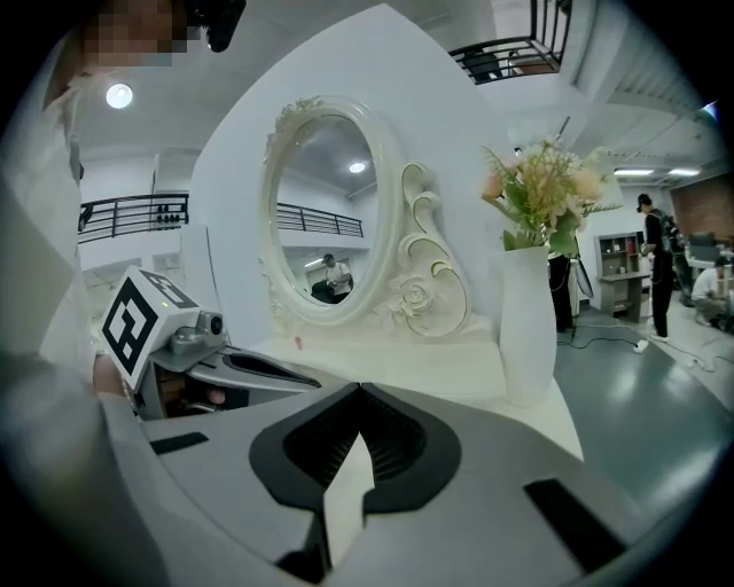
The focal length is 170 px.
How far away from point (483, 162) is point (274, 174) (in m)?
0.623

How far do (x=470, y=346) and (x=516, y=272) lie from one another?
140mm

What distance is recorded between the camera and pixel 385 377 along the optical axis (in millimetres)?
239

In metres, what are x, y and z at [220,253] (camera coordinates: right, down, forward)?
(-1.264, -0.384, 1.240)

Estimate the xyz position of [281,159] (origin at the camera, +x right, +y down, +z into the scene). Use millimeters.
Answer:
(-285, -474, 468)

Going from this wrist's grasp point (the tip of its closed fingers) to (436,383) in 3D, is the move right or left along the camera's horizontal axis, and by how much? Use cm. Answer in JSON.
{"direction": "right", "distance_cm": 9.8}

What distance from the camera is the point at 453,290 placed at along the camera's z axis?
0.265m

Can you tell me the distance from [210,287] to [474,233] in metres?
1.930

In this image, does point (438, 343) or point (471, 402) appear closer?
point (471, 402)

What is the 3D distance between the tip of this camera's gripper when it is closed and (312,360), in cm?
29.5

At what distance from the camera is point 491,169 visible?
0.532 ft

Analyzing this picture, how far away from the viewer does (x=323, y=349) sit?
0.427 m

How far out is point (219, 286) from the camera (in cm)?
132.8

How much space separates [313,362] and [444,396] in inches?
10.67

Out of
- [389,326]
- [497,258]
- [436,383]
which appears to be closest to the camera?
[436,383]

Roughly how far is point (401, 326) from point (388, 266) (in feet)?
0.392

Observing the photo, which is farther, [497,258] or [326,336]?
[326,336]

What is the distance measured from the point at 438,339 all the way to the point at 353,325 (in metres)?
0.191

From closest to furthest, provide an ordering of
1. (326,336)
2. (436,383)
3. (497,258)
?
(436,383) < (497,258) < (326,336)

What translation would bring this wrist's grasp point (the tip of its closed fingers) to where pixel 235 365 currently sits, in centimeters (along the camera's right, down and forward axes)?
(-11.6, 1.2, 3.1)

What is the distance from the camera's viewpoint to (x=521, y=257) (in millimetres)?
171

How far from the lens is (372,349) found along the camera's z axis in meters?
0.357

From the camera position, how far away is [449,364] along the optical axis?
0.232m

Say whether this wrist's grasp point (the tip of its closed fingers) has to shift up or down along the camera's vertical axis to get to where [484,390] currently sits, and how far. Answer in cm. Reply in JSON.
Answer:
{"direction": "down", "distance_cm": 5.1}

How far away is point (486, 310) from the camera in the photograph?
269 mm

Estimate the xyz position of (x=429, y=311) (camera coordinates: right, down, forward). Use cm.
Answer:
(11.2, 2.4, 28.8)

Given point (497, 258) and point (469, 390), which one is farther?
point (497, 258)
